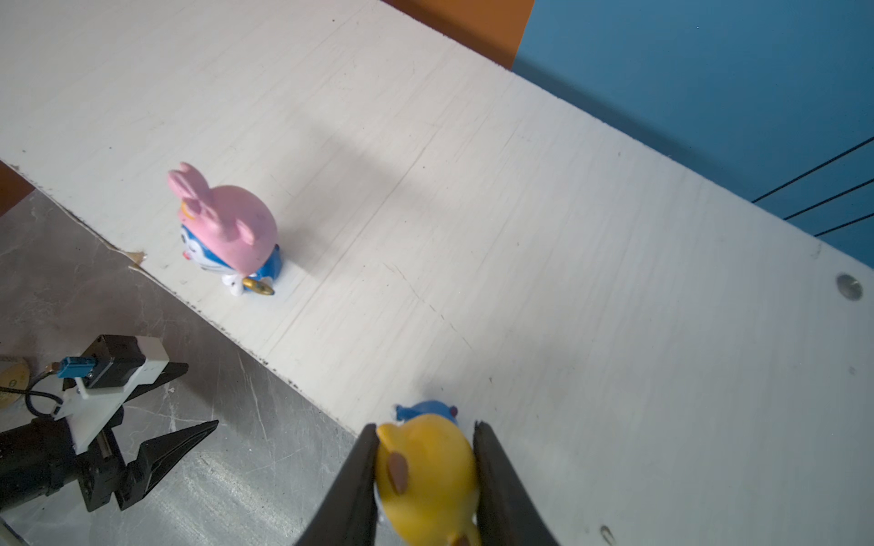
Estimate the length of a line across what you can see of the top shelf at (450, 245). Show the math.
Physical size: about 19.6 cm
Edges: (350, 431), (537, 87)
Apparent size = sqrt((537 - 350)^2 + (431 - 87)^2) = 392 px
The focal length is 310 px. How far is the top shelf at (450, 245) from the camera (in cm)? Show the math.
Distance from the camera = focal length * physical size / apparent size = 310 * 19.6 / 392 = 15.5 cm
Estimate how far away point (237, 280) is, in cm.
12.6
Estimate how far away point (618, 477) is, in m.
0.117
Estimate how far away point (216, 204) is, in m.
0.093
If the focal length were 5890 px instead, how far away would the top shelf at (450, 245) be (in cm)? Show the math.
Distance from the camera = focal length * physical size / apparent size = 5890 * 19.6 / 392 = 294.5 cm
